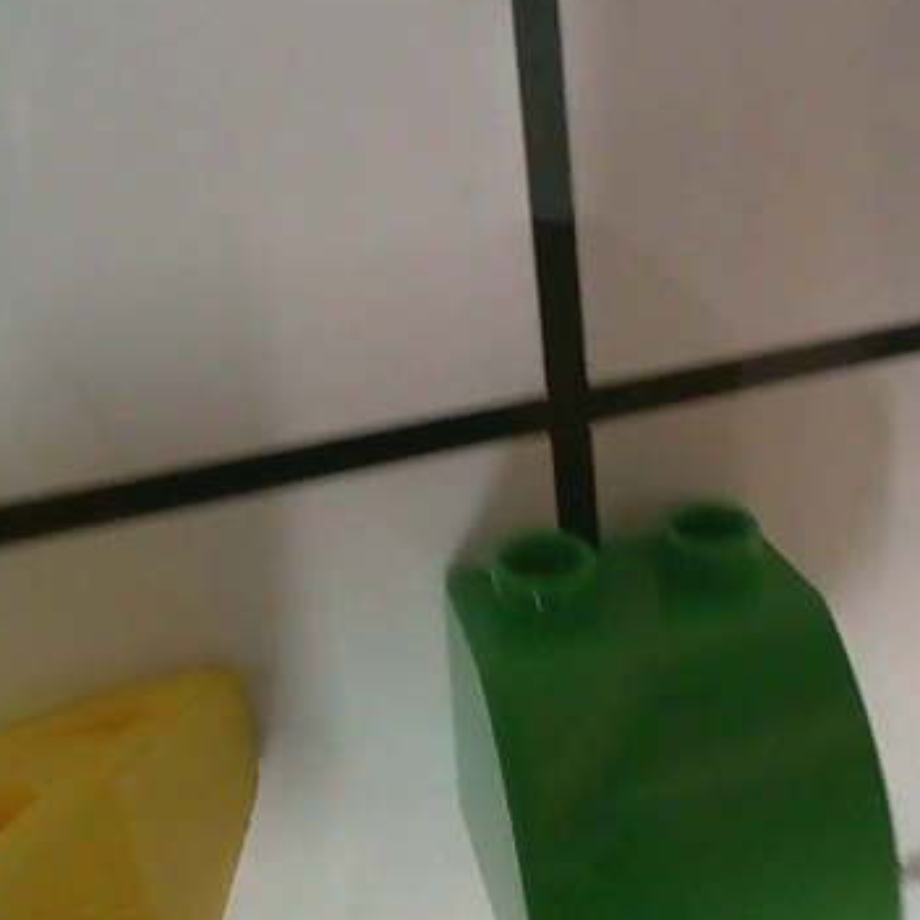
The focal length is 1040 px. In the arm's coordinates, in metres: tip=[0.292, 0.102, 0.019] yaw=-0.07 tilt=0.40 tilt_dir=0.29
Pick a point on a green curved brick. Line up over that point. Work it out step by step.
Green curved brick: at (678, 785)
Where the gripper would land: (606, 722)
Gap right in the image ≈ 0.001 m
Gap up in the image ≈ 0.004 m
Image right, in the arm's axes = (cos(yaw), sin(yaw)) = (cos(-0.07), sin(-0.07)) = (0.998, -0.070)
Image up, in the arm's axes = (-sin(yaw), cos(yaw)) = (0.070, 0.998)
Move = gap right · image right + gap up · image up = 0.001 · (0.998, -0.070) + 0.004 · (0.070, 0.998) = (0.001, 0.004) m
Goal = tip + move = (0.292, 0.102) + (0.001, 0.004) = (0.293, 0.106) m
Distance to move = √(0.001² + 0.004²) = 0.004 m
Lined up to begin with (within 0.02 m)? 0.004 < 0.02, so yes
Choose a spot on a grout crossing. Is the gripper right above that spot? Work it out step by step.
Grout crossing: at (558, 406)
Where the gripper would land: (606, 722)
Gap right in the image ≈ 0.000 m
Gap up in the image ≈ 0.027 m
Image right, in the arm's axes = (cos(yaw), sin(yaw)) = (cos(-0.07), sin(-0.07)) = (0.998, -0.070)
Image up, in the arm's axes = (-sin(yaw), cos(yaw)) = (0.070, 0.998)
Move = gap right · image right + gap up · image up = 0.000 · (0.998, -0.070) + 0.027 · (0.070, 0.998) = (0.002, 0.027) m
Goal = tip + move = (0.292, 0.102) + (0.002, 0.027) = (0.294, 0.129) m
Distance to move = √(0.002² + 0.027²) = 0.027 m
Lined up (within 0.02 m)? 0.027 ≥ 0.02, so no
